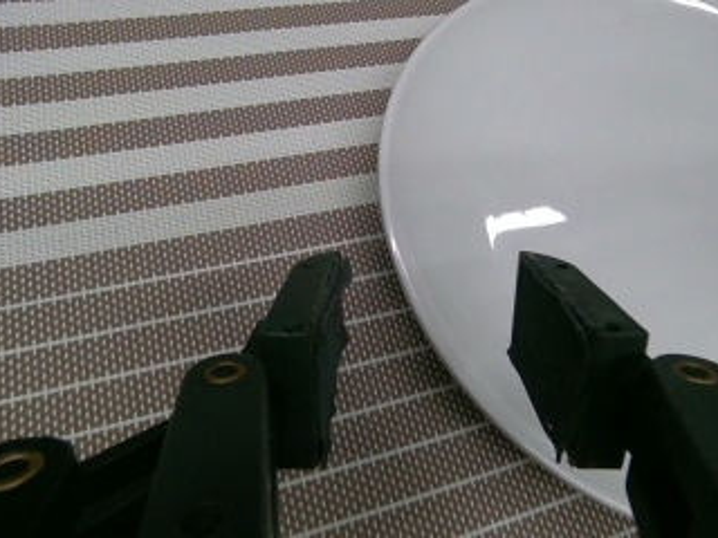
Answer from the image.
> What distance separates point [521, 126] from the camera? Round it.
17 cm
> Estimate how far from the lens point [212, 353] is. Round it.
14 cm
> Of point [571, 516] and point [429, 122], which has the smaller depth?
point [571, 516]
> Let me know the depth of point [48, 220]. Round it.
15 cm
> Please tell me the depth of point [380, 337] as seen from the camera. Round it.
14 cm
